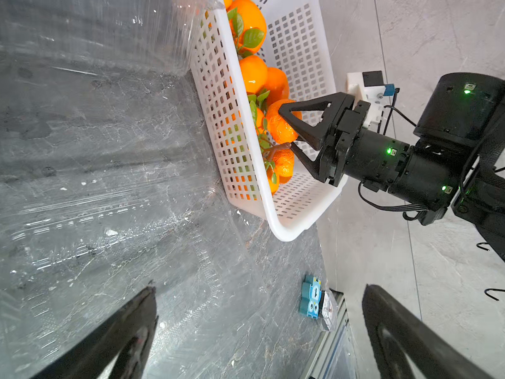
How far ahead along the tool axis is the small blue clock at <310, 297> from the TCP? Tell me briefly.
21.6 cm.

Which way is the small blue clock at <310, 297>, left or right of the gripper jaws? Tell me briefly.
From what I can see, right.

